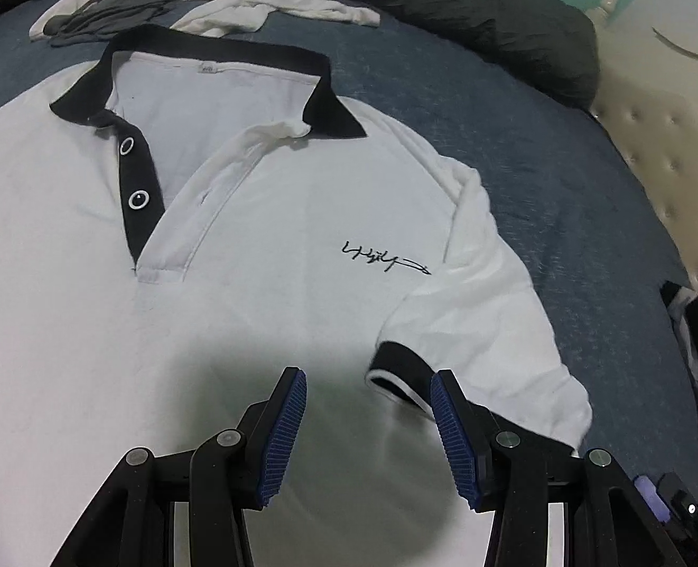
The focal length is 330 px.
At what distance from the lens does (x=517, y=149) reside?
36.2cm

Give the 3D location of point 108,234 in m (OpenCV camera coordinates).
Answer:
(-0.116, -0.023, 0.123)

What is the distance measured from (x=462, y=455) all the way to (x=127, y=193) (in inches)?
7.18

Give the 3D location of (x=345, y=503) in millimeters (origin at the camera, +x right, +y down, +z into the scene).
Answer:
(-3, 91, 113)

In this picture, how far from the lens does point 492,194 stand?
10.85 inches

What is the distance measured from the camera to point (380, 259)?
177 mm

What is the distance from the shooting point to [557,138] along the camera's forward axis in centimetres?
48.0

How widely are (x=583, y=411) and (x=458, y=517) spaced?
0.10 m

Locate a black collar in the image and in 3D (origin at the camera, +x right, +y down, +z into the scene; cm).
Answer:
[219,48], at (-11.7, -20.6, 21.3)

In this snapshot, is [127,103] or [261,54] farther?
[261,54]

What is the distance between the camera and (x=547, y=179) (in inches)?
14.09

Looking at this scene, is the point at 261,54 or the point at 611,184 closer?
the point at 261,54

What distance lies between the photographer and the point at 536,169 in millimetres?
358

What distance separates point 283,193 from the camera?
0.17 metres

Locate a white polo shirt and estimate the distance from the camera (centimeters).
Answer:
[240, 225], 15.5 centimeters

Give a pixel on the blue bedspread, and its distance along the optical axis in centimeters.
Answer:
[551,183], 36.0 centimeters

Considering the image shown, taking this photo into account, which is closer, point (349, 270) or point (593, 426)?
point (349, 270)

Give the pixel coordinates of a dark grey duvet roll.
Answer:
(472, 3)

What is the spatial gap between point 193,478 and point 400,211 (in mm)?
182

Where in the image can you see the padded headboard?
(694,151)

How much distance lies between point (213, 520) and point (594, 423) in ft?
0.95

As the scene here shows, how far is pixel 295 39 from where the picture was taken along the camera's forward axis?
303 millimetres
